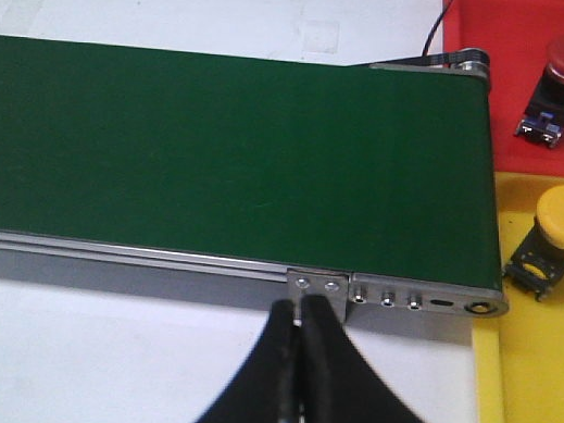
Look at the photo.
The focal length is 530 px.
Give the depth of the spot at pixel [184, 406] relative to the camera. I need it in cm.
The spot at pixel [184, 406] lies at roughly 31.9 cm from the camera.
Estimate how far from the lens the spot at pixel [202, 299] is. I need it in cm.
The camera sees the spot at pixel [202, 299] at a depth of 35.2 cm.
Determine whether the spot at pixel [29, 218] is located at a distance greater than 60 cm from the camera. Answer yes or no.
No.
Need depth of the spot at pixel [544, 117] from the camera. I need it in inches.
From where the picture was taken, the spot at pixel [544, 117] is about 14.8 in away.
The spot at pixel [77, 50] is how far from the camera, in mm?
The spot at pixel [77, 50] has a depth from the camera of 371 mm.
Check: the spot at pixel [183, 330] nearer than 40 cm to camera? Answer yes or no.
Yes.
